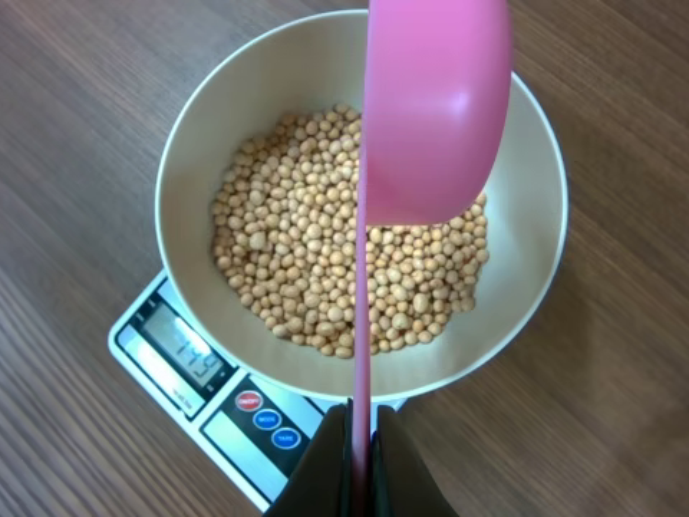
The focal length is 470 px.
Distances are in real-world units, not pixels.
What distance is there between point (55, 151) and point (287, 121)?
0.182 meters

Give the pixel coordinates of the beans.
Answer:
[296, 229]

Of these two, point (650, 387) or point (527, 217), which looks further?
point (650, 387)

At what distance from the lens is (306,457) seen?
71mm

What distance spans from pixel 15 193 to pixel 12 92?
3.01 inches

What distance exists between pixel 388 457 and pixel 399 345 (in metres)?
0.156

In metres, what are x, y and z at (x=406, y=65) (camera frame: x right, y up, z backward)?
(0.014, 0.044, -0.104)

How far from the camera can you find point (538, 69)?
0.308 meters

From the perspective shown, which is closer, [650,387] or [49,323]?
[650,387]

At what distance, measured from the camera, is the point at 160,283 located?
10.69 inches

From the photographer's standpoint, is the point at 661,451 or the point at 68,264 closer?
the point at 661,451

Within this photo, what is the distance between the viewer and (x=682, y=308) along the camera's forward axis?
267 mm

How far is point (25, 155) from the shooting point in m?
0.321

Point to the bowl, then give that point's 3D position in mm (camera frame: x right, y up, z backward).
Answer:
(188,151), at (-68, 47, -208)

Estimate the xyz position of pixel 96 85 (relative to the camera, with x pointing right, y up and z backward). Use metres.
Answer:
(-0.172, 0.121, -0.329)

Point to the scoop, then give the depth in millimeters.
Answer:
(438,99), 105 millimeters

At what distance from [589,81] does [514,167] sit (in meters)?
0.146

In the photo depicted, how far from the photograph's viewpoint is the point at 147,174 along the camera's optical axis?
0.311 metres

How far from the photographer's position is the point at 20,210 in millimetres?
312

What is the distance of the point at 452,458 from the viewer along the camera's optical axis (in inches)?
10.19
